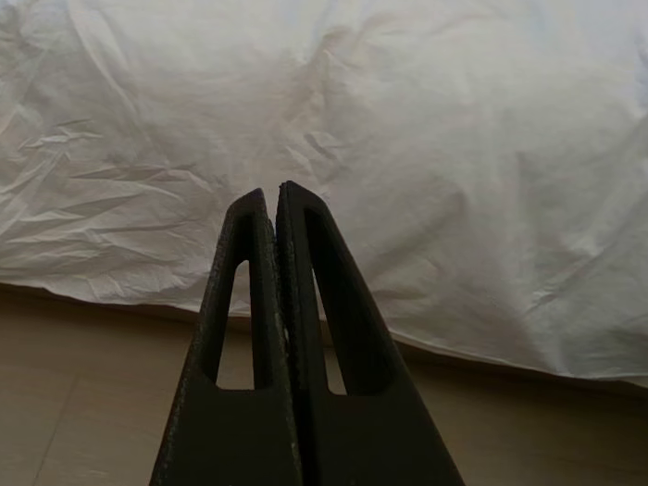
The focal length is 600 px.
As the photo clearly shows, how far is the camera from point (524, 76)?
0.602 meters

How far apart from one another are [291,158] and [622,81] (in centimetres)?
31.1

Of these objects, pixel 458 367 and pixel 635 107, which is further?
pixel 458 367

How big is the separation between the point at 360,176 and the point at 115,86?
0.261 metres

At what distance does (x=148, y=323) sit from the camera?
97.7 cm

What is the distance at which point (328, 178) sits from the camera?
62.7cm

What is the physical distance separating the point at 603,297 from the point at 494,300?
108 millimetres

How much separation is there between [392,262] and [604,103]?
0.246 metres

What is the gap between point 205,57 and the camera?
1.902ft

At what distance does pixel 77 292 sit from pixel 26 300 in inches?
11.71

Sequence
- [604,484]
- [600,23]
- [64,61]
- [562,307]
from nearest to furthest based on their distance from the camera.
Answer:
[64,61] → [600,23] → [562,307] → [604,484]

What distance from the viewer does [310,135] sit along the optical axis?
0.611 meters

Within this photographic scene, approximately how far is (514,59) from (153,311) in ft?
2.156

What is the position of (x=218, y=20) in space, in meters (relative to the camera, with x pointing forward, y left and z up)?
(0.587, 0.104, 0.218)

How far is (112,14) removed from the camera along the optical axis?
1.894 feet

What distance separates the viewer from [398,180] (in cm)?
61.7

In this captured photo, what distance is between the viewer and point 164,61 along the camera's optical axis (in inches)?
22.72

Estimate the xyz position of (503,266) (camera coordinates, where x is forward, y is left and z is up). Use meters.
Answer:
(0.659, -0.178, -0.023)

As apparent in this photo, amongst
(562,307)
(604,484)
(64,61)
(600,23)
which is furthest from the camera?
(604,484)

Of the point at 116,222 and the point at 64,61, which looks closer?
the point at 64,61

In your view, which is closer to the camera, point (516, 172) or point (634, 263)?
point (516, 172)

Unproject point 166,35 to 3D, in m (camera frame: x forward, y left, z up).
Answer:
(0.579, 0.155, 0.204)

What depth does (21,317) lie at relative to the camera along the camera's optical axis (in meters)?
0.939
